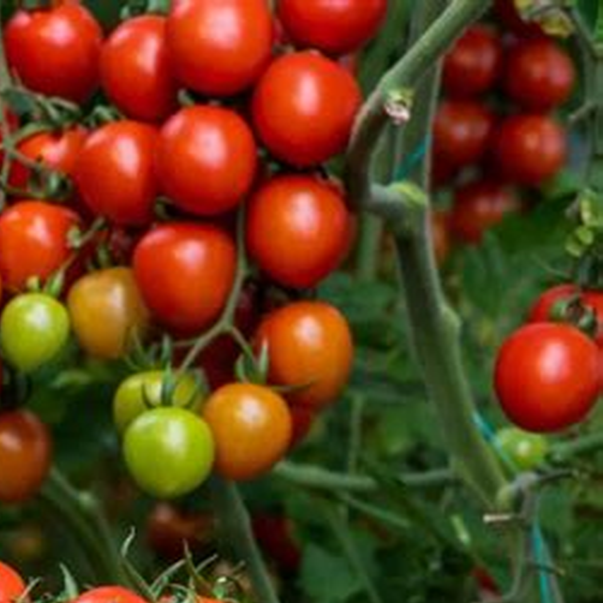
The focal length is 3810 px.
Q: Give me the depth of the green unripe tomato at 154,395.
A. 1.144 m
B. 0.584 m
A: A. 1.144 m
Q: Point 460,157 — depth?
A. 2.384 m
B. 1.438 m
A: B. 1.438 m
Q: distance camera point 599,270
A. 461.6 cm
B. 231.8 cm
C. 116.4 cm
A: C. 116.4 cm
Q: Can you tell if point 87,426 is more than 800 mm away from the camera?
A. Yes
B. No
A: A. Yes
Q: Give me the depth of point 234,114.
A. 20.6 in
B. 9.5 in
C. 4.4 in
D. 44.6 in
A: D. 44.6 in
